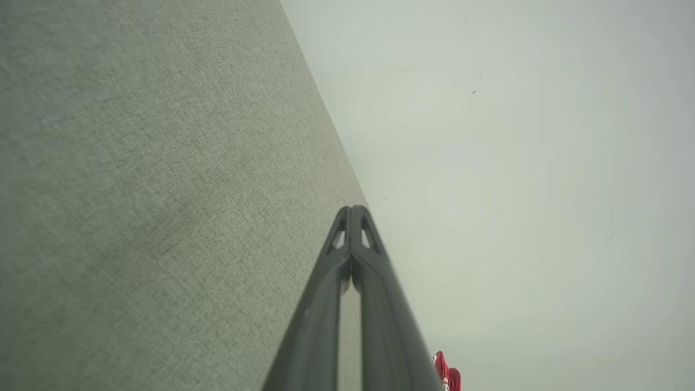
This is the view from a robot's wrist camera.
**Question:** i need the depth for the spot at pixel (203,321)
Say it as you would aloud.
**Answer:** sixteen centimetres

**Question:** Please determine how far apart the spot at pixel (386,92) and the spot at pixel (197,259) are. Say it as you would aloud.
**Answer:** forty-eight centimetres

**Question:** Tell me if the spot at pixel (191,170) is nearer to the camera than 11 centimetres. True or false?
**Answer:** false

